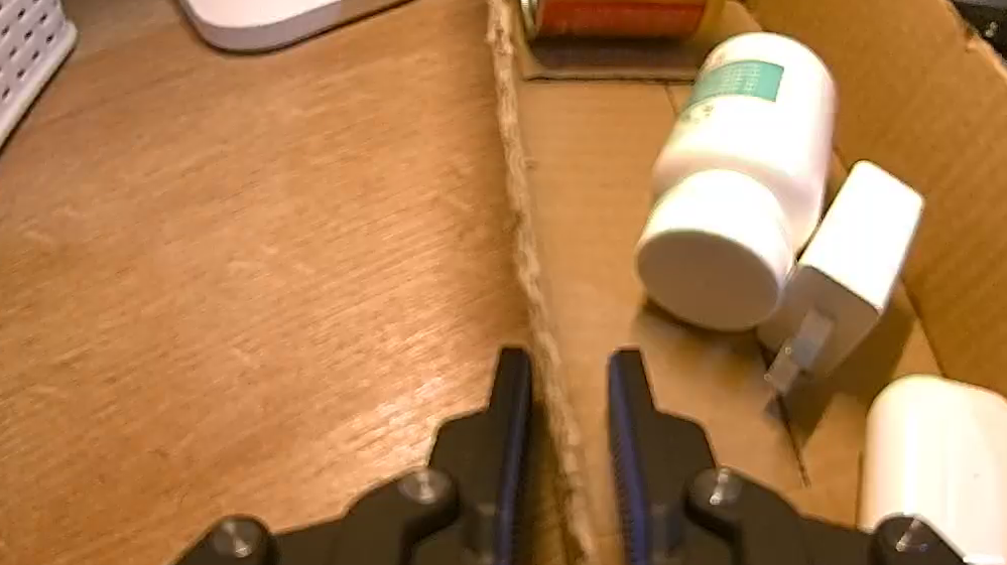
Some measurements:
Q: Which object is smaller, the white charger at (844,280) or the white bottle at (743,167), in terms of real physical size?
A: the white charger
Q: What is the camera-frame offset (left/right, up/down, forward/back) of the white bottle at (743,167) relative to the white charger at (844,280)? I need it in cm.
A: left: 1.8 cm / up: 2.4 cm / forward: 1.4 cm
